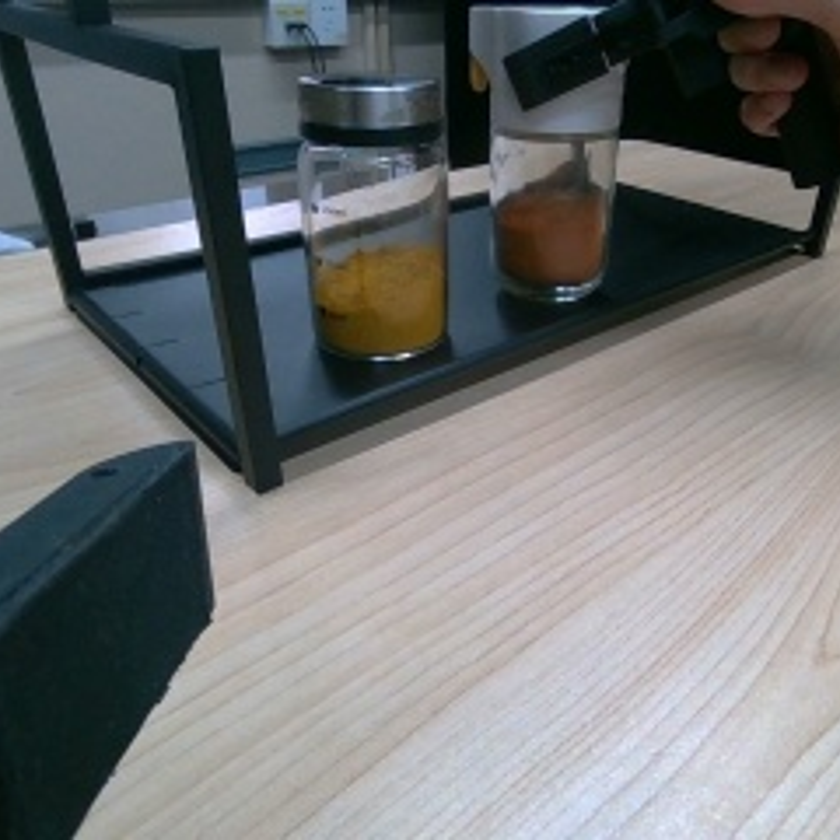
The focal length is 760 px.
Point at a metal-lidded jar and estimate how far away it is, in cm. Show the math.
Pixel: (376, 194)
Endpoints: (372, 78), (372, 358)
Size in pixels = 358 - 78 = 280 px
Physical size ≈ 11.5 cm
Depth = focal length · physical size / size in pixels = 760 · 11.5 / 280 = 31.2 cm
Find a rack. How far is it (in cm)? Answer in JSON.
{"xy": [180, 327], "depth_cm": 36.6}
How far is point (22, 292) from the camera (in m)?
0.421
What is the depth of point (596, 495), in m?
0.278
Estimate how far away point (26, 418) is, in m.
0.308
